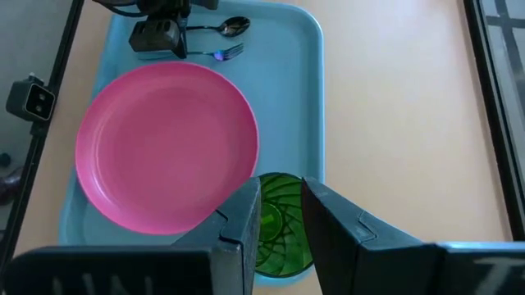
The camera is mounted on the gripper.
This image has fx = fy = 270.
Operator: How far is it from the fingertips to the tray @ (x=276, y=73)?
1. 37.1 cm 2. 20.1 cm 3. 5.9 cm 4. 10.9 cm
Robot: 1.
Operator: Give the straight-line distance between the spoon @ (x=232, y=28) and the tool tip.
1. 4.1 cm 2. 19.3 cm 3. 8.9 cm 4. 42.0 cm
Robot: 4.
